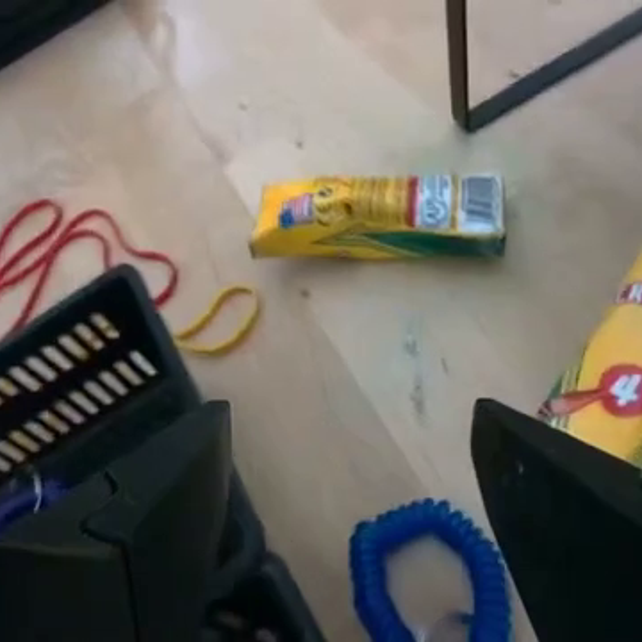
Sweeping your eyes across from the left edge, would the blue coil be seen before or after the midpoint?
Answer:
after
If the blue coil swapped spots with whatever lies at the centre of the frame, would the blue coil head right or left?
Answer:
left
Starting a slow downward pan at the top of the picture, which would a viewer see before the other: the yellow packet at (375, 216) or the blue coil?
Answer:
the yellow packet
